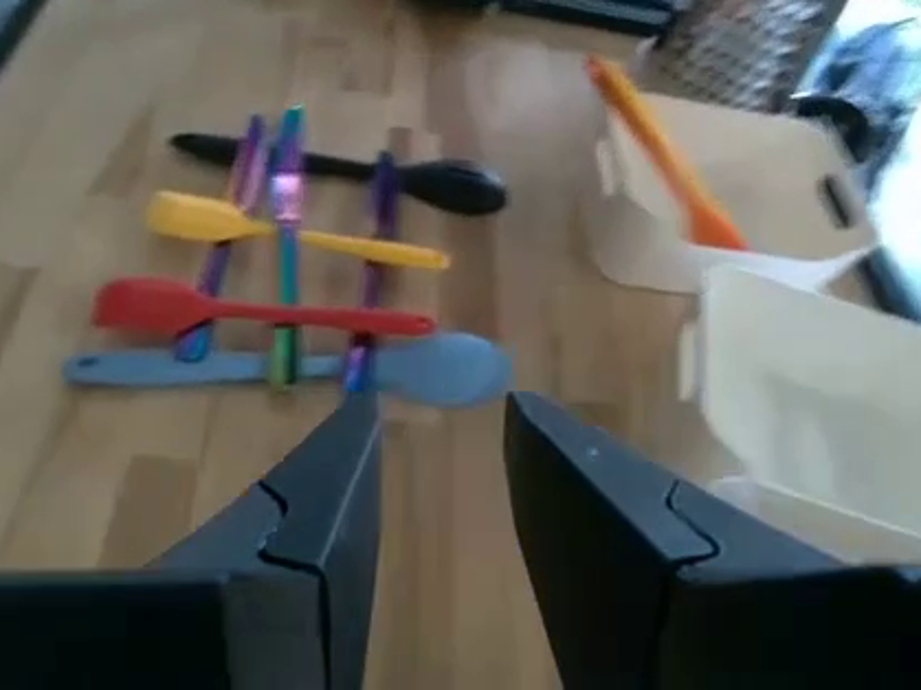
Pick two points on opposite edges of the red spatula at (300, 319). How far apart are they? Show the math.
True size: about 20.6 cm
Endpoints: (94, 299), (429, 333)
Size in pixels = sqrt((429 - 94)^2 + (333 - 299)^2) = 337 px
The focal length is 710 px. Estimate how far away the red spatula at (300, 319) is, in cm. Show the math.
Depth = focal length * true size / size in pixels = 710 * 20.6 / 337 = 43.4 cm
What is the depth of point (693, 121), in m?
0.577
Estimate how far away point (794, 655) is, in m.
0.044
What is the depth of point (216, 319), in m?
0.447
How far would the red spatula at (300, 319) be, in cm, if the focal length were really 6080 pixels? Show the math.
Depth = focal length * true size / size in pixels = 6080 * 20.6 / 337 = 371.7 cm
